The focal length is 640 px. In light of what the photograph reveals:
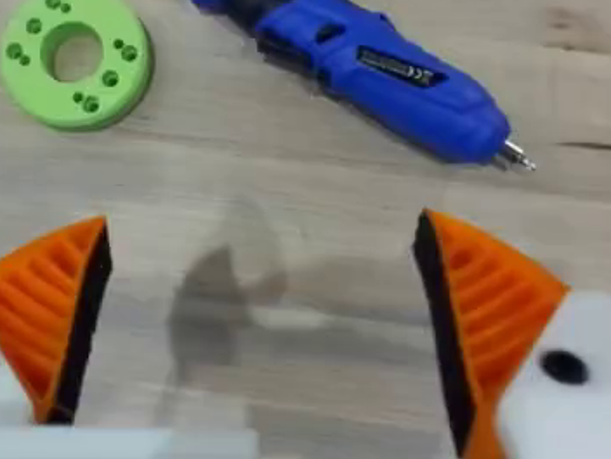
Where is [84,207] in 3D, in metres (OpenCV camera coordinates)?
(-0.135, -0.013, 0.376)

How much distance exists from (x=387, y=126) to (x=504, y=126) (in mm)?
63

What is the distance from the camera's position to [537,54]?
15.89 inches

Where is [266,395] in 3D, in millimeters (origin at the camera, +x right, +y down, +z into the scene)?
(-23, 97, 376)

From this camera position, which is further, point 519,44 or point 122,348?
point 519,44

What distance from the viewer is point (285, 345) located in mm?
379

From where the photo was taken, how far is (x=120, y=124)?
38.2 cm

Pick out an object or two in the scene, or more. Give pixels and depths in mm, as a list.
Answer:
- screwdriver [353, 49]: 353 mm

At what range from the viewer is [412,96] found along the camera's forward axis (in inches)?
13.86

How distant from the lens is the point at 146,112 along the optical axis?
1.258ft

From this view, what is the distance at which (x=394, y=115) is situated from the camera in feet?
1.19

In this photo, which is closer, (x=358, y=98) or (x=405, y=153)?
(x=358, y=98)

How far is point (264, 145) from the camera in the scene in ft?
1.27

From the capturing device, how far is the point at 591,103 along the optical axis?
1.323ft

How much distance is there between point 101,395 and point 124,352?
28mm

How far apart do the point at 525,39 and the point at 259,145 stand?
179 mm

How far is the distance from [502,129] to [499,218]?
0.06 meters
